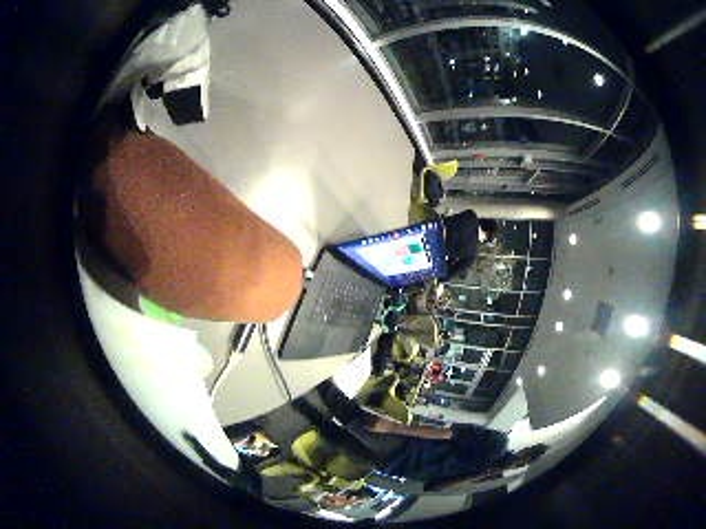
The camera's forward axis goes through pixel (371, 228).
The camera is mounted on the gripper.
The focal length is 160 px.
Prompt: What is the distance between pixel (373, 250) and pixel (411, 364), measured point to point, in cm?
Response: approximately 314.1 centimeters

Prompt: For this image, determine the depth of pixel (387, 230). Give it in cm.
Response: approximately 61.3 centimeters

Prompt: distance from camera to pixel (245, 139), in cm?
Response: approximately 18.6 centimeters

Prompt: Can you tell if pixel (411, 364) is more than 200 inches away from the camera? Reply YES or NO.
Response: NO

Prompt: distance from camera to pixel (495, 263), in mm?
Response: approximately 4303 millimeters

